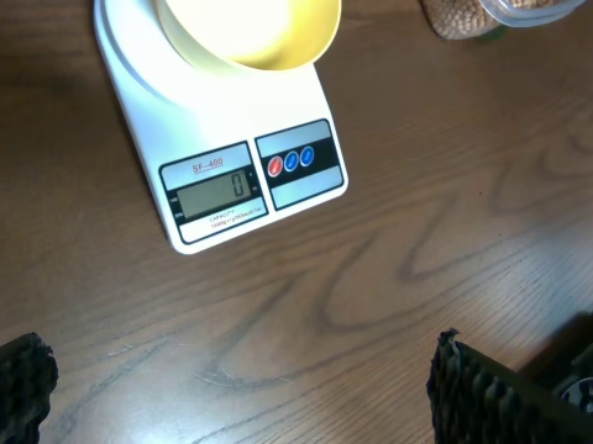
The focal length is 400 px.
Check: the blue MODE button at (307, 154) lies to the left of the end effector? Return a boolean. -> False
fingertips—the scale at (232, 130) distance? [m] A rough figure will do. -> About 0.21 m.
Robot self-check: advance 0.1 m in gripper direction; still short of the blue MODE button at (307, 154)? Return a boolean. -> True
